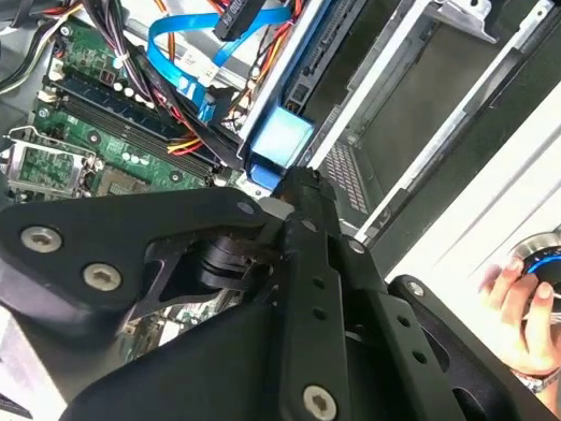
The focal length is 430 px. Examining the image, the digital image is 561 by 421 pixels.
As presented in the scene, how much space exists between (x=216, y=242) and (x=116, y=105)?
26.3 cm

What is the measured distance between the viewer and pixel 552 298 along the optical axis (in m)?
0.386

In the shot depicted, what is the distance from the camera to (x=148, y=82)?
11.19 inches

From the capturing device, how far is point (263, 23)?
0.767 feet

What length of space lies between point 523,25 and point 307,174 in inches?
4.26

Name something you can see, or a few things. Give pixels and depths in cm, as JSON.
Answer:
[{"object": "black plug", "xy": [242, 6], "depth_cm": 15.8}]

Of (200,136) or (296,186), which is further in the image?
(200,136)

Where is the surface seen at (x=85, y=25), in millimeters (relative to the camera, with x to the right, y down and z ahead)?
(-148, -141, 323)

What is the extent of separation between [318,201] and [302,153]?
0.255 ft

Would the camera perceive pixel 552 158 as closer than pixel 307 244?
No

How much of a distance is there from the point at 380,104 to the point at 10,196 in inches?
13.83

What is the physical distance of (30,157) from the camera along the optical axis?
36.8 centimetres

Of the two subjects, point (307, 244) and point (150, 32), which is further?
point (150, 32)

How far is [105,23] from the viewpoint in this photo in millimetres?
252

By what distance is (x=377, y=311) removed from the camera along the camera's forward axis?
9.4 cm

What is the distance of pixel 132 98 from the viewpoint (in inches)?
13.17

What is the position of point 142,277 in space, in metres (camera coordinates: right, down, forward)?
(-0.024, 0.012, 0.074)

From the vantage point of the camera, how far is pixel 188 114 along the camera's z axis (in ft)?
0.925
